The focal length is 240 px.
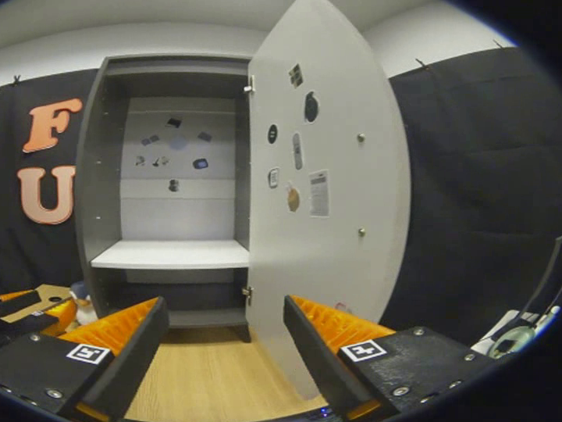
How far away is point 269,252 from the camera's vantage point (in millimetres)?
425

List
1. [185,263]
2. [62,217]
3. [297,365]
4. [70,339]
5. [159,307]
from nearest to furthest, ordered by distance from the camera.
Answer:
[70,339], [159,307], [297,365], [185,263], [62,217]

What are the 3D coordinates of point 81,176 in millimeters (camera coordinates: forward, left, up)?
(336, 383, 86)

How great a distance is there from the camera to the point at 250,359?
1.509 feet

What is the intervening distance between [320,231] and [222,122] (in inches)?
25.55

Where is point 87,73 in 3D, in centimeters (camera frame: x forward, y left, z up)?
(57.6, 79.0, 74.6)

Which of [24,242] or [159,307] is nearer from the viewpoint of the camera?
[159,307]

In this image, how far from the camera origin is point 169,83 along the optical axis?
0.533 m

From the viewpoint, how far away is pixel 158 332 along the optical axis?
106 mm

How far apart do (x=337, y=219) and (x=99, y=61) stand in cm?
122.5

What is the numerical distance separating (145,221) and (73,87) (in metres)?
0.802

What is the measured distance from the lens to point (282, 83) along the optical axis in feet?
1.126

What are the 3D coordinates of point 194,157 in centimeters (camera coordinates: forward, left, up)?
(72.9, 27.7, 20.4)

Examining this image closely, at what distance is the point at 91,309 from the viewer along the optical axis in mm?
371

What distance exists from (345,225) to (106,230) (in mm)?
574

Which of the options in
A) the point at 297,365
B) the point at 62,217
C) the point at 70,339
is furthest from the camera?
the point at 62,217

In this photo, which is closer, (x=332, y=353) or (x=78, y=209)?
(x=332, y=353)

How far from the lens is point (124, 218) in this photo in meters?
0.644

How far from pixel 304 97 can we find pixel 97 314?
636mm

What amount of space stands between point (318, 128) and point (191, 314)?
0.551 metres

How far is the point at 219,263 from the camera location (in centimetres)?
49.3

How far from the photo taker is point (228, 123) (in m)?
0.763

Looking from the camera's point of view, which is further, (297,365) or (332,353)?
(297,365)
